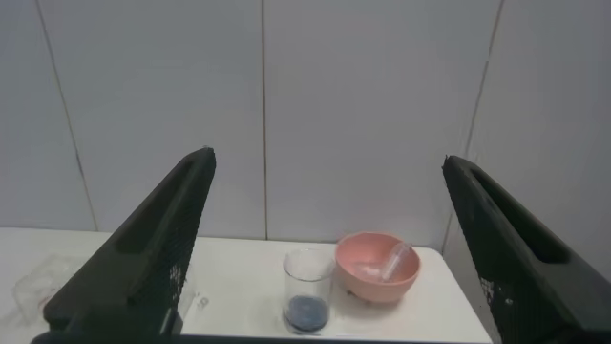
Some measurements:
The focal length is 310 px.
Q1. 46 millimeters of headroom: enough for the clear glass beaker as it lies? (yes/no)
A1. No

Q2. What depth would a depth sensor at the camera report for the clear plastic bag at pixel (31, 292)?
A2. 557 millimeters

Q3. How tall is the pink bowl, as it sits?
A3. 75 millimeters

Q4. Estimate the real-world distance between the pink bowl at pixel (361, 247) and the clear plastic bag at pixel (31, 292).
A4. 615 millimeters

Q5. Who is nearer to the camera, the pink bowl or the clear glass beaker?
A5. The clear glass beaker

